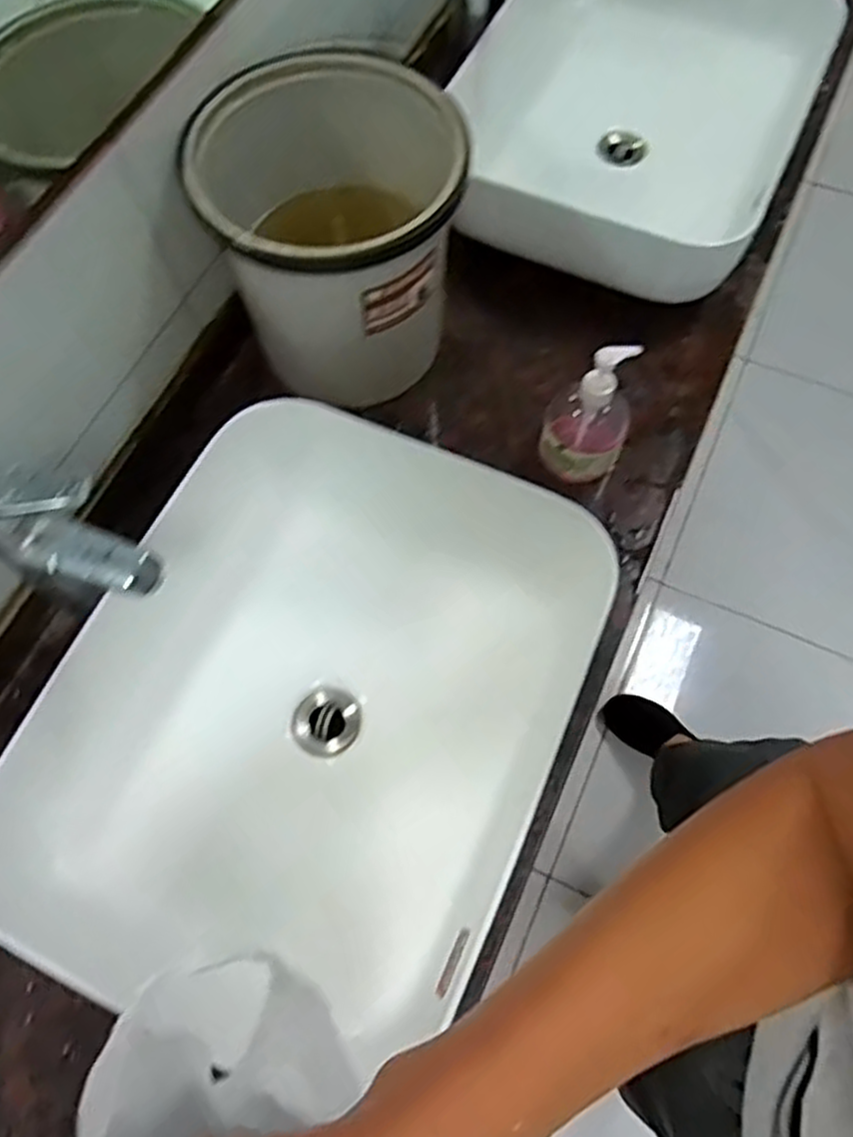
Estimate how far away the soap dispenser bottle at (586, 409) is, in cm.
78.5
